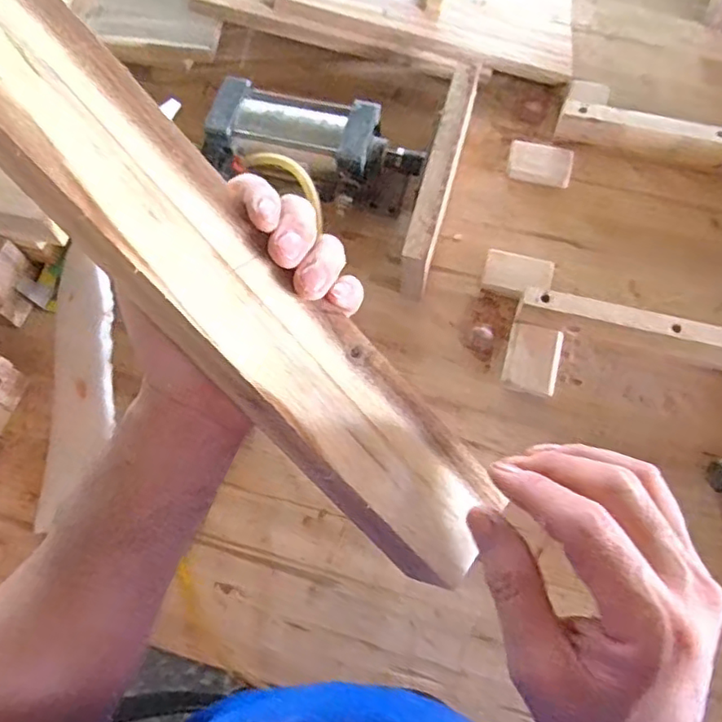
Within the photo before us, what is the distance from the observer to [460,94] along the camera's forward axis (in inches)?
25.79

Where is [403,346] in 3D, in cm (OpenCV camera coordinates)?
(4.3, -1.4, 62.6)

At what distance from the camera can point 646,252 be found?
2.209 feet

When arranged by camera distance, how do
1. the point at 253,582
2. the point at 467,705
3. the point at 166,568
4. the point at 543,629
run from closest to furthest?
the point at 543,629, the point at 166,568, the point at 467,705, the point at 253,582

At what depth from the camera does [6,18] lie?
25.5cm

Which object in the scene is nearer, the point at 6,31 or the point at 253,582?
the point at 6,31

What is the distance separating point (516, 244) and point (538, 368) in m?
0.156

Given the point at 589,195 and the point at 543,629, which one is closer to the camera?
the point at 543,629

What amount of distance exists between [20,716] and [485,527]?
24.3 centimetres

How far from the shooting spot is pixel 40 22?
0.263 meters

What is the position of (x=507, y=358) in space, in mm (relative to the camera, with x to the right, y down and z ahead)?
(145, -3, 610)

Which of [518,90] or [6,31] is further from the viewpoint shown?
[518,90]

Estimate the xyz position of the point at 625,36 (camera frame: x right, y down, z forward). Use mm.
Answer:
(336, -412, 783)

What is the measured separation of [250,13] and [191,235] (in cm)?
52.2

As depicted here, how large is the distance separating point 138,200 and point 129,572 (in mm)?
188

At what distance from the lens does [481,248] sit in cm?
67.8

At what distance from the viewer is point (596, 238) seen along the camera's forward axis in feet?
2.229

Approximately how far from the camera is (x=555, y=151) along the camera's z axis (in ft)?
2.269

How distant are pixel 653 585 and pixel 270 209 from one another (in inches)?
8.81

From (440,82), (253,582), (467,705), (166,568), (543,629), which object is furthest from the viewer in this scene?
(440,82)

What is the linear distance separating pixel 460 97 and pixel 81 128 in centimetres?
48.4

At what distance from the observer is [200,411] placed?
1.048 feet

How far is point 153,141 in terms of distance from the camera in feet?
0.913
